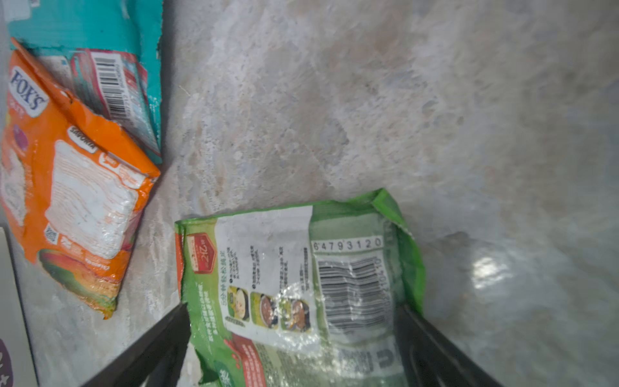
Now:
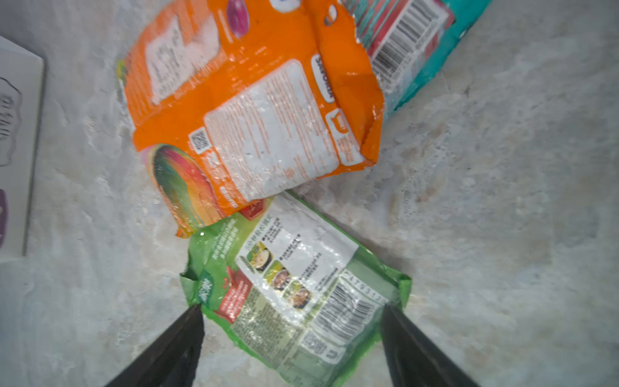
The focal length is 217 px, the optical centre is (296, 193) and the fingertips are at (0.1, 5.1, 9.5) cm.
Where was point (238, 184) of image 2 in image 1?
[92, 250]
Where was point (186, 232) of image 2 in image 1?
[104, 311]
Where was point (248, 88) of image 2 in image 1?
[53, 177]
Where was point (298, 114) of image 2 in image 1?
[90, 173]
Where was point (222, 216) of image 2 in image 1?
[112, 282]
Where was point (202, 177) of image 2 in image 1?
[73, 260]
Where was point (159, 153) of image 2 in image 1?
[42, 259]
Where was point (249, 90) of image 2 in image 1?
[55, 178]
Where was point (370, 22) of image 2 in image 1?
[91, 90]
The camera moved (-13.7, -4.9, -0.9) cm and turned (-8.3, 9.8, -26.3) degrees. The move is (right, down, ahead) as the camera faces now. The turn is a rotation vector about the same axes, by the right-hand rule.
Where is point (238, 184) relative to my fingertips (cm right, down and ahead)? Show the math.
Match in image 1: (92, 250)
Lens distortion: small
Corrected for the turn = (92, 250) rotated by (8.3, -9.8, 26.3) degrees = (9, 101)
Disparity in x = 9 - 238 = -229 px
Pixels from centre = 9 - 296 = -287 px
Depth = (focal length × move right - pixels from centre × move ahead) / disparity = (217 × (-13.7) - (-287) × (-0.9)) / (-229) = (-2972.9 - 258.3) / (-229) = -3231.2 / (-229) = 14.1 cm
Right of the camera = (x - centre x) × depth / focal length = (238 - 296) × 14.1 / 217 = -3.8 cm
Down from the camera = (y - centre y) × depth / focal length = (184 - 193) × 14.1 / 217 = -0.6 cm
Offset = (right, down, depth) - fingertips = (-3.8, -0.6, 14.1) - (0.1, 5.1, 9.5) = (-3.9, -5.7, 4.6) cm
Between the fingers? no
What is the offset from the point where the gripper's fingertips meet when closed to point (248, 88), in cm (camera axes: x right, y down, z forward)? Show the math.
Match in image 1: (53, 177)
Lens distortion: small
Corrected for the turn = (53, 177) rotated by (8.3, -9.8, 26.3) degrees = (-19, -16)
Disparity in x = -19 - 248 = -267 px
Pixels from centre = -19 - 296 = -315 px
Depth = (focal length × move right - pixels from centre × move ahead) / disparity = (217 × (-13.7) - (-315) × (-0.9)) / (-267) = (-2972.9 - 283.5) / (-267) = -3256.4 / (-267) = 12.2 cm
Right of the camera ≈ -2.7 cm
Down from the camera ≈ -5.5 cm
Offset = (right, down, depth) - fingertips = (-2.7, -5.5, 12.2) - (0.1, 5.1, 9.5) = (-2.8, -10.6, 2.7) cm
Between the fingers? no
